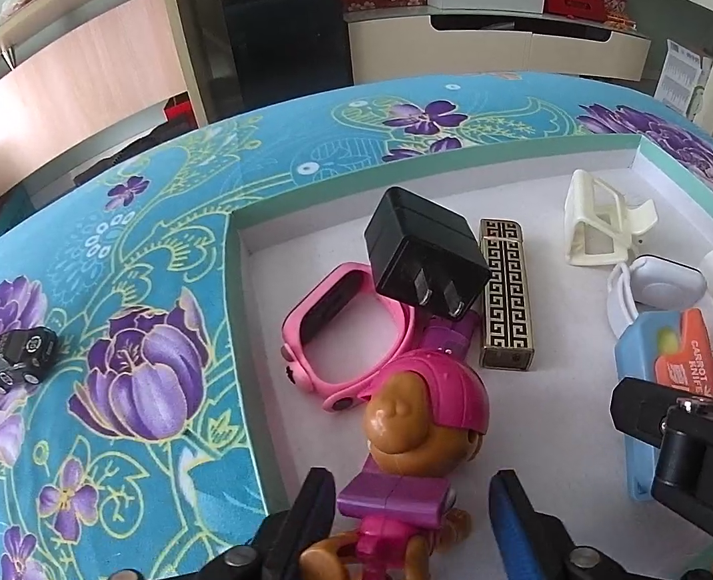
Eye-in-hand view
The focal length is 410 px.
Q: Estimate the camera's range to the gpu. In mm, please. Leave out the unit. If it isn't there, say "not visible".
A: not visible
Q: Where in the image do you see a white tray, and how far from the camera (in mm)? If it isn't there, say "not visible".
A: column 541, row 434, 135 millimeters
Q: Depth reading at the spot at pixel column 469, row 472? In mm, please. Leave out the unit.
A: 130
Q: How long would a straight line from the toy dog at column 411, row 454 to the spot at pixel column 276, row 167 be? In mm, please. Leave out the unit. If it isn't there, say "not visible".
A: 231
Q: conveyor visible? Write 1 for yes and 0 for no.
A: 0
